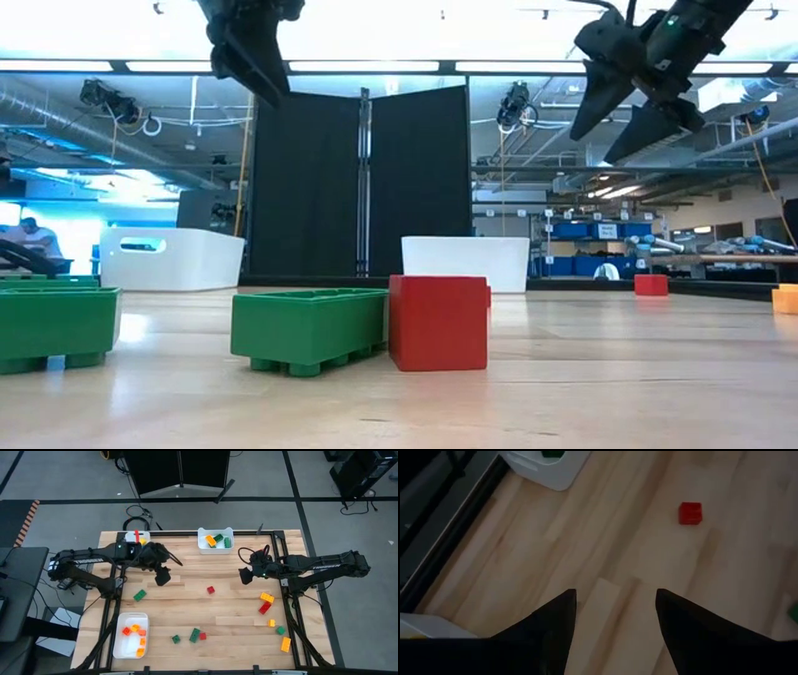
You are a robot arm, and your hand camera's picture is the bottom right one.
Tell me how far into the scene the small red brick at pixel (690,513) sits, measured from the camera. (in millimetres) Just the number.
331

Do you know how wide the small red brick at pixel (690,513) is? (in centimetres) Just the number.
3.7

